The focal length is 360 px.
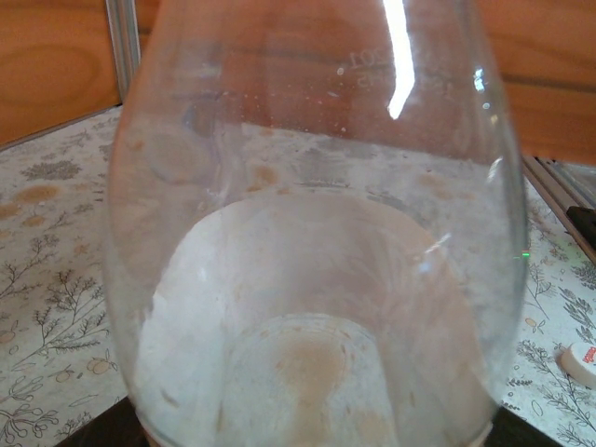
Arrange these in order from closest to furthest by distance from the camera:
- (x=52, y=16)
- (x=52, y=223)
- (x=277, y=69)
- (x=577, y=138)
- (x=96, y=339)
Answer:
1. (x=96, y=339)
2. (x=277, y=69)
3. (x=52, y=223)
4. (x=52, y=16)
5. (x=577, y=138)

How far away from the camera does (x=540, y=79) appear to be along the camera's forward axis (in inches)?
22.83

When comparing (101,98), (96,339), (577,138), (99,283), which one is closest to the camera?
(96,339)

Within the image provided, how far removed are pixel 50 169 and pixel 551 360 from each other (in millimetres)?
536

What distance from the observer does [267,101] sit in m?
0.302

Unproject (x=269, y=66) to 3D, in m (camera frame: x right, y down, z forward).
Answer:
(-0.024, -0.130, 0.301)

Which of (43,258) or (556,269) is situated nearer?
(43,258)

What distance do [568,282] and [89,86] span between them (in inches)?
30.16

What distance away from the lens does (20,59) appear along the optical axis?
515mm

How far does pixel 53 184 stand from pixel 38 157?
0.289ft

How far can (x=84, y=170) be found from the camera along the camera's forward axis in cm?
43.6

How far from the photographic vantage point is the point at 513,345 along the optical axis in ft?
0.871

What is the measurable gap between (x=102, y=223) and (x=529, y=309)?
0.392 metres

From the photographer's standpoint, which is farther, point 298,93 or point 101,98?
point 101,98

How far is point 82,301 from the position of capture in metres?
0.263

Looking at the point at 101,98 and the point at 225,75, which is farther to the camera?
the point at 101,98

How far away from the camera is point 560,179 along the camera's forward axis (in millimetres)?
560

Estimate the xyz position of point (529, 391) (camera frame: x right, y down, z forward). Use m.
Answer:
(0.151, 0.110, 0.235)

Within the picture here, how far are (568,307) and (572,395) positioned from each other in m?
0.099

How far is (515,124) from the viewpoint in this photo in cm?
61.6

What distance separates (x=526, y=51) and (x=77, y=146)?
68.6 centimetres

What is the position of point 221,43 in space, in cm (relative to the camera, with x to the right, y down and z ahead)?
(-6.2, -14.4, 28.9)

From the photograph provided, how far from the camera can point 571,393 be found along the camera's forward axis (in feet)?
0.778
